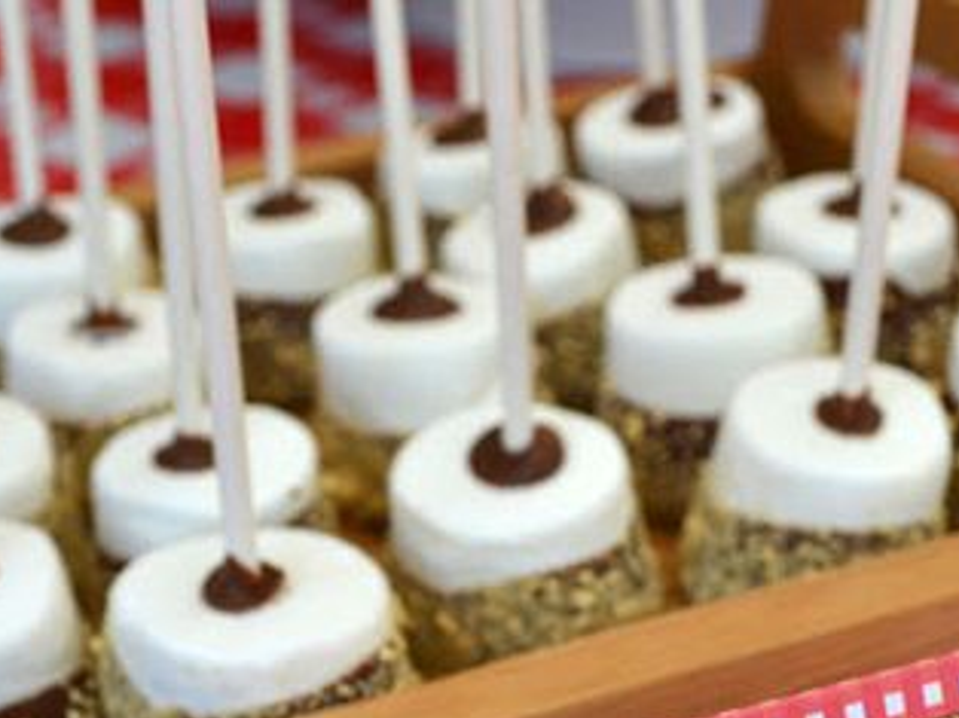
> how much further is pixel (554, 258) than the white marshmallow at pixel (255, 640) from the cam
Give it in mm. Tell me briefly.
by 80 millimetres
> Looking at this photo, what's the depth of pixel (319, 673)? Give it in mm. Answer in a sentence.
The depth is 324 millimetres.
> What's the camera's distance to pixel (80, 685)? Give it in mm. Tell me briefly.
Looks like 341 millimetres.
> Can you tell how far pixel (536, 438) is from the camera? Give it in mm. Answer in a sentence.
It's 345 millimetres away.
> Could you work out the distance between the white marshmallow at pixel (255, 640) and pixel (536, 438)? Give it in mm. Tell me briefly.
Roughly 43 millimetres in a straight line.
